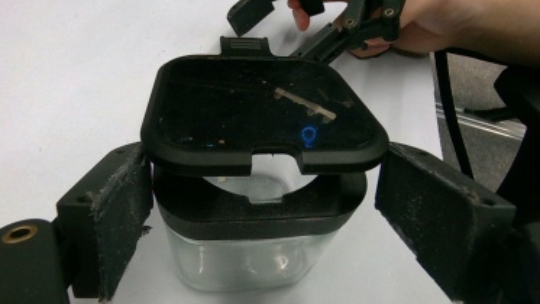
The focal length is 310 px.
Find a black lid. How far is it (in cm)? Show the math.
Pixel: (242, 103)
Edge pixels: (147, 108), (363, 103)
Span in pixels = √((363 - 147)² + (108 - 103)²) = 216 px
Actual span ≈ 6.5 cm
Depth = focal length · actual span / span in pixels = 310 · 6.5 / 216 = 9.3 cm
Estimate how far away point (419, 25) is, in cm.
25.6
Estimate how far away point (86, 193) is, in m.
0.068
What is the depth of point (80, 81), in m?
0.253
